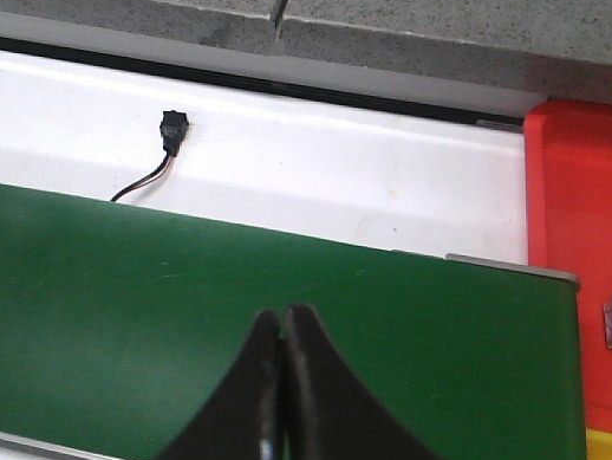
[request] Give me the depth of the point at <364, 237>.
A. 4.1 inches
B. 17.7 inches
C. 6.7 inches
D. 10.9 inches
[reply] B. 17.7 inches
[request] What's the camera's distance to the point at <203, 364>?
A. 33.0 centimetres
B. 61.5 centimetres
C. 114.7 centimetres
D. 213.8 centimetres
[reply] A. 33.0 centimetres
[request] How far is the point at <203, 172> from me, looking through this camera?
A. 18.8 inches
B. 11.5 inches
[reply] A. 18.8 inches
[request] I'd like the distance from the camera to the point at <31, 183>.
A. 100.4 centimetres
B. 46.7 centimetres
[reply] B. 46.7 centimetres
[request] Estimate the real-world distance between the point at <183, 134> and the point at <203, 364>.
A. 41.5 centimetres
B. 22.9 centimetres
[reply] B. 22.9 centimetres
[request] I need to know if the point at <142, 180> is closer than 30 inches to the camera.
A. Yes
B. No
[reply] A. Yes
